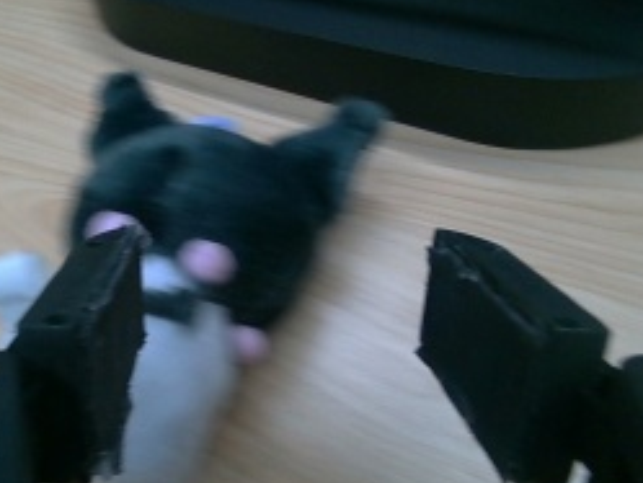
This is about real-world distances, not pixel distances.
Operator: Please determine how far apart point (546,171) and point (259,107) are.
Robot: about 109 millimetres
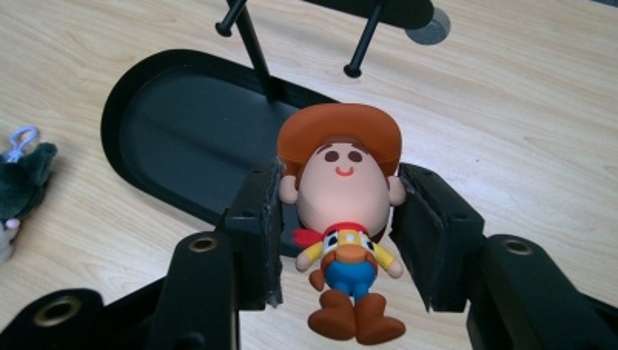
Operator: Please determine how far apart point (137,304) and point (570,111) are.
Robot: about 402 millimetres
